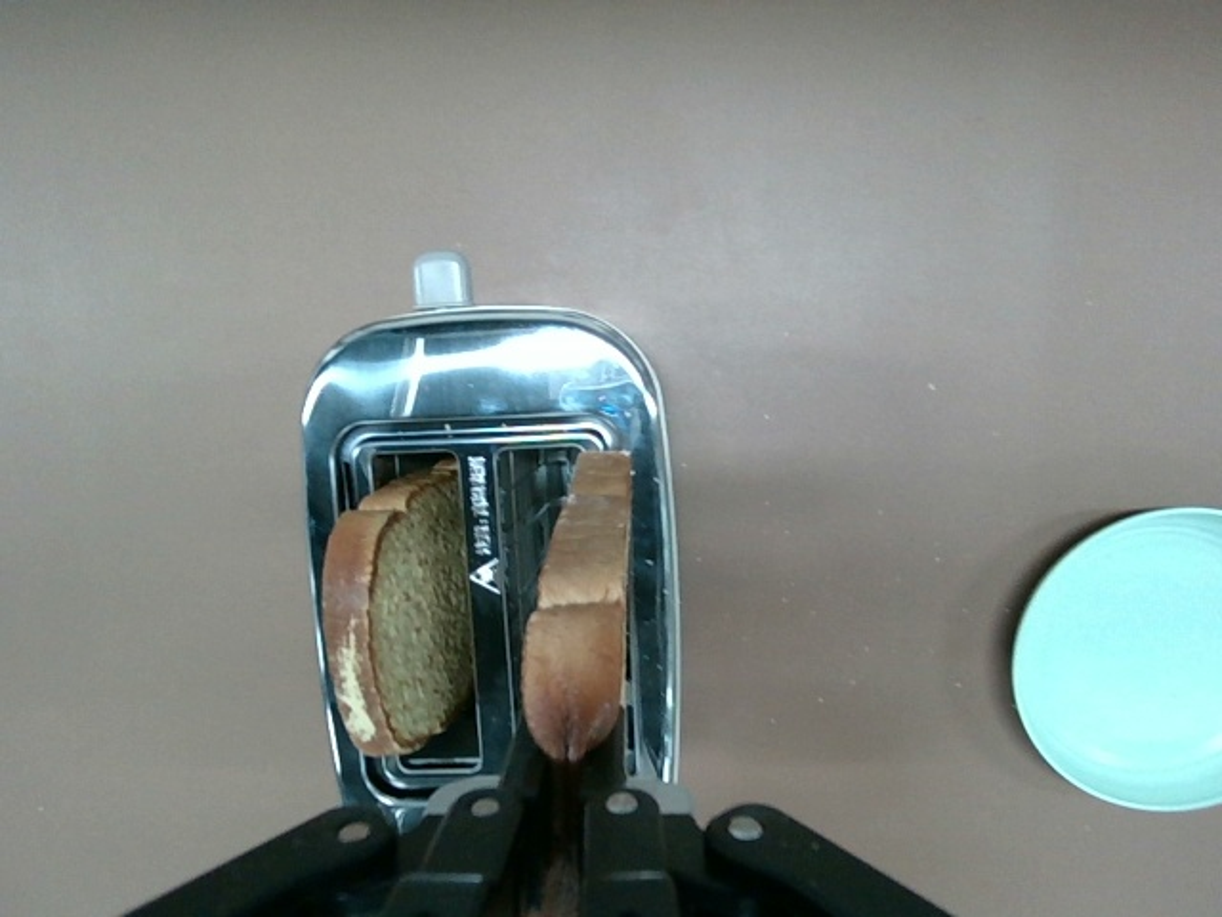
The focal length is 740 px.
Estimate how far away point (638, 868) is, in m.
0.10
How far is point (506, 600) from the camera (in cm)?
30.9
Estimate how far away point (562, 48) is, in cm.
44.9
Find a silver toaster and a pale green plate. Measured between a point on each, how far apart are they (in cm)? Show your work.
Silver toaster: at (487, 362), depth ~ 29.1 cm
Pale green plate: at (1129, 661), depth ~ 47.7 cm
Offset across the image ~ 42.0 cm
Depth offset = 47.7 - 29.1 = 18.6 cm
Distance = sqrt(offset across the image**2 + depth offset**2) = sqrt(42.0**2 + 18.6**2) = 45.9 cm
